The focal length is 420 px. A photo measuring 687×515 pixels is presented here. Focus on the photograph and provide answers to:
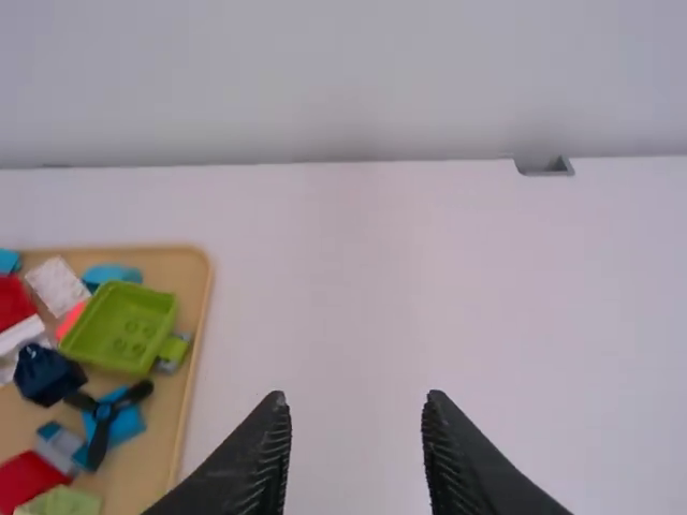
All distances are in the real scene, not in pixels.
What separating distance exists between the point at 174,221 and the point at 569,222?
411 mm

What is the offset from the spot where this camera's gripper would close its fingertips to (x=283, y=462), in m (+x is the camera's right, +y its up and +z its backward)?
(-0.015, -0.007, 0.009)

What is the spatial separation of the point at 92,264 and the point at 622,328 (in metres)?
0.485

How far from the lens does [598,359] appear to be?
1.126 ft

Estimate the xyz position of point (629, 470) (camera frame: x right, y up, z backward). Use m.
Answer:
(0.196, -0.148, -0.294)

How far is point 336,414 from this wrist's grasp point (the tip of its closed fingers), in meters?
0.236

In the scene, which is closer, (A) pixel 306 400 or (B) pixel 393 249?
(A) pixel 306 400

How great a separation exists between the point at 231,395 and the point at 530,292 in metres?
0.274

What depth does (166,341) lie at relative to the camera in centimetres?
32.4

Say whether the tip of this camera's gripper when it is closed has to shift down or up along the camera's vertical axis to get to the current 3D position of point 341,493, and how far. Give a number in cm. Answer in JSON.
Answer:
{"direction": "down", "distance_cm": 12.4}

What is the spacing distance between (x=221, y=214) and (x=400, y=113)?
228mm

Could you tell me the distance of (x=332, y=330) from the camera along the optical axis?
0.358 meters

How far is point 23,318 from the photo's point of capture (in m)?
0.324

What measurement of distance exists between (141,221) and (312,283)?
0.198 m

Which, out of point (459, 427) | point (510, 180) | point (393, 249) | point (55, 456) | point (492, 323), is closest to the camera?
point (459, 427)

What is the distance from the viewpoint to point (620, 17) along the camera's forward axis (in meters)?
0.402

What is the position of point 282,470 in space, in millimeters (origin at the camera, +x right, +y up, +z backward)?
(-14, -43, -85)

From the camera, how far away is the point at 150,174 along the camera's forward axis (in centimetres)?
47.6

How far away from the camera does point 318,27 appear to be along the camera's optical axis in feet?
1.310

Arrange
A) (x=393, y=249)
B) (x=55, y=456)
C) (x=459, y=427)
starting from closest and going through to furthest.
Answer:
(x=459, y=427)
(x=55, y=456)
(x=393, y=249)

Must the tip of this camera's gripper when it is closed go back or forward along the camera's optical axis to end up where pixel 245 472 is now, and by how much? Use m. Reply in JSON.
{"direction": "back", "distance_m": 0.035}

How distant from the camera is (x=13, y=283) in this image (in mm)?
349

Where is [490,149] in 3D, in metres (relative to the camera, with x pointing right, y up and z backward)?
(0.169, 0.138, -0.514)

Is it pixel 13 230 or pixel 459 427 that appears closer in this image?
pixel 459 427

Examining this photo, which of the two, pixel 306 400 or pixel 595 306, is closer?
pixel 306 400

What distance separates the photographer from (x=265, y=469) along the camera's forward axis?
7.1 centimetres

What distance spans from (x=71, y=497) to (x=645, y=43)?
0.625 metres
